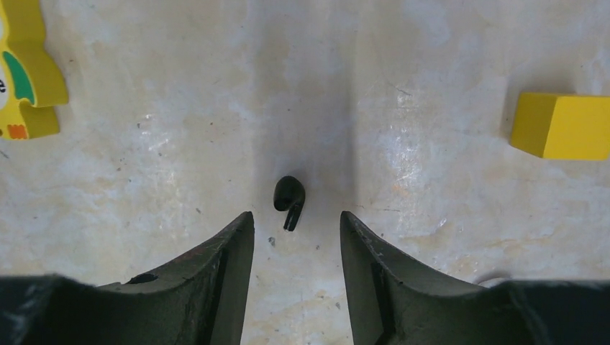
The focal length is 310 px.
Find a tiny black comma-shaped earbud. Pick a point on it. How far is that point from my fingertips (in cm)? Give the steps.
Where the fingertips would meet: at (296, 217), depth ≈ 14.9 cm
Tiny black comma-shaped earbud: at (289, 197), depth ≈ 15.7 cm
Forward = object depth − fingertip depth = 15.7 − 14.9 = 0.8 cm
Right of the fingertips ≈ -0.4 cm
Down from the fingertips ≈ -0.9 cm
Straight-line distance = √(forward² + right² + down²) = √(0.8² + (-0.4)² + (-0.9)²) = 1.3 cm
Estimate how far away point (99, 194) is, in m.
0.174
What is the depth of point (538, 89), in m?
0.140
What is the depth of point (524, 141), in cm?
13.7
